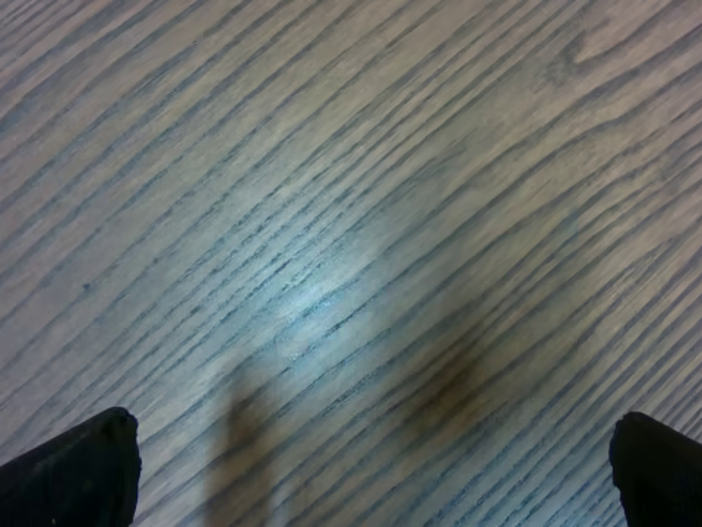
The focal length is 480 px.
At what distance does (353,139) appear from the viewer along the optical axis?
160mm

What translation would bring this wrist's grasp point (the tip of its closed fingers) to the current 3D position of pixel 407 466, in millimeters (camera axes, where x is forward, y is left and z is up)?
(49, -10, -28)

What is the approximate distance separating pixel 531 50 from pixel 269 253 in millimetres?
114

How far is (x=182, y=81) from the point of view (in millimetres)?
167

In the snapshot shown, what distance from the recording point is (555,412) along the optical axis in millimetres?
143

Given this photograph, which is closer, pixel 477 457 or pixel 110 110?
pixel 477 457

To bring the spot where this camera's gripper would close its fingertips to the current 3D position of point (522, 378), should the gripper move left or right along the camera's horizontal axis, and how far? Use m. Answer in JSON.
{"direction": "right", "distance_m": 0.047}

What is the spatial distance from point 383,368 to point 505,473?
0.049 metres

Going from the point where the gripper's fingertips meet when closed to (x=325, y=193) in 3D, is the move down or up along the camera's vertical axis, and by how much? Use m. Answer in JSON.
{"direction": "up", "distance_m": 0.057}

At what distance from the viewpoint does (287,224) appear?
0.516 feet

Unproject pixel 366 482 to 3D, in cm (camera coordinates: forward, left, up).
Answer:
(14.4, -0.5, -6.7)

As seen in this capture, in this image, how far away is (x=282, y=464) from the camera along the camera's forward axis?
147 millimetres

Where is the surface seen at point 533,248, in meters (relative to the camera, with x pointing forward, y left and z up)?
(0.150, -0.059, 0.005)

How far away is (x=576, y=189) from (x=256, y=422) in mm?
127

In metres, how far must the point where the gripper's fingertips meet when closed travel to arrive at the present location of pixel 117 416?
0.050

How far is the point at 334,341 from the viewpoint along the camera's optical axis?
151 mm

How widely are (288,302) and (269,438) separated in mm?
42

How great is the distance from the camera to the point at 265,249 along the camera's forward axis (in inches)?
6.17

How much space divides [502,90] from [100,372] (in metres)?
0.161

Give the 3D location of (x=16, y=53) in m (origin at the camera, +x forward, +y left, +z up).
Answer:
(0.172, 0.116, 0.073)

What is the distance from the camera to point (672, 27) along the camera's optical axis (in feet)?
0.517

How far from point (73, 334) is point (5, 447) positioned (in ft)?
0.127

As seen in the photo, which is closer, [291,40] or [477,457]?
[477,457]

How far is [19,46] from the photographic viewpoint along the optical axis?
0.567 ft
